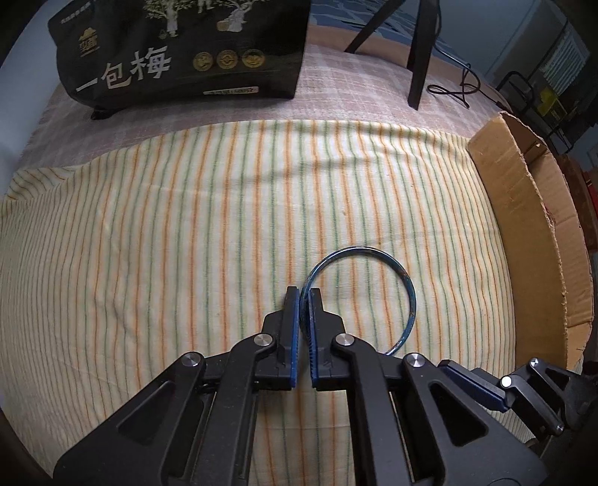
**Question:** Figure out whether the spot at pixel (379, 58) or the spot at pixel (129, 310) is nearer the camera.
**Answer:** The spot at pixel (129, 310).

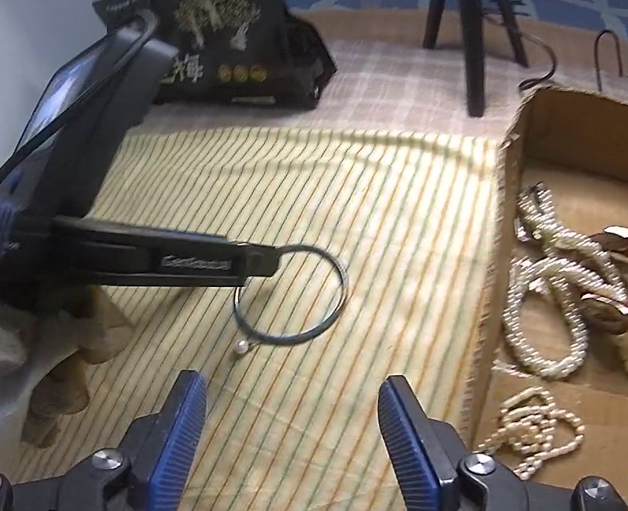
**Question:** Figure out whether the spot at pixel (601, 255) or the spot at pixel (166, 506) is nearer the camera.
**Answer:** The spot at pixel (166, 506).

